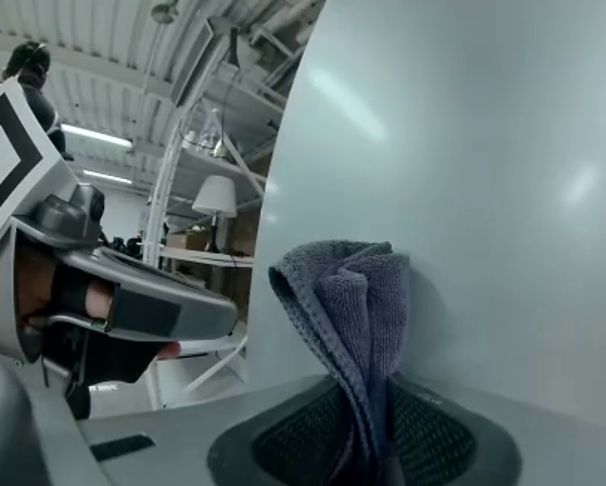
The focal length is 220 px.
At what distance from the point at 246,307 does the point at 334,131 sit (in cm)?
156.7

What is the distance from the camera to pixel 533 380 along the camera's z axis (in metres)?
0.05

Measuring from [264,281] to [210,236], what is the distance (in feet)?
3.21

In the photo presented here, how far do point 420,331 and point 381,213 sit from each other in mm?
73

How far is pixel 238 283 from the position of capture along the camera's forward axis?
1.71m

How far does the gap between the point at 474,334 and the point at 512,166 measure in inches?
3.38

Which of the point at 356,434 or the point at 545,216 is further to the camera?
the point at 356,434

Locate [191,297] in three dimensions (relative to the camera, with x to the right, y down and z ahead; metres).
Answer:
(-0.064, 0.029, 0.126)

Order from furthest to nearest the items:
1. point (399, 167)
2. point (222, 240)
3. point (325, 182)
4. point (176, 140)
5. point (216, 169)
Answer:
point (222, 240) → point (216, 169) → point (176, 140) → point (325, 182) → point (399, 167)

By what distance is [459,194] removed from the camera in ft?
0.31

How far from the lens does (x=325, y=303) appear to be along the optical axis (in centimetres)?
9.9

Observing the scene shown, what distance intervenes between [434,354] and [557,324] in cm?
6.1

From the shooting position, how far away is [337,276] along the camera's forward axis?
0.10 metres

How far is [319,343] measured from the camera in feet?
0.31

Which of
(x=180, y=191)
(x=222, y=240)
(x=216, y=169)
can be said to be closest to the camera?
(x=216, y=169)

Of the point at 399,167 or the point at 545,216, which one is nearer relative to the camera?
the point at 545,216

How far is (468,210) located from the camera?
0.298ft

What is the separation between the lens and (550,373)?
0.156 feet

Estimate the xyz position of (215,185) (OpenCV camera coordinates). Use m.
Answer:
(-0.407, -0.261, 1.049)

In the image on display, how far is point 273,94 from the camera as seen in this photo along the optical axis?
114.2 centimetres

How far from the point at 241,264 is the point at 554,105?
109.7 centimetres

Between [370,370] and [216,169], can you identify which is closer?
[370,370]

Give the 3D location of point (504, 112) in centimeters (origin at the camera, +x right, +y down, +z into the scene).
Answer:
(10.0, -7.4, 8.0)
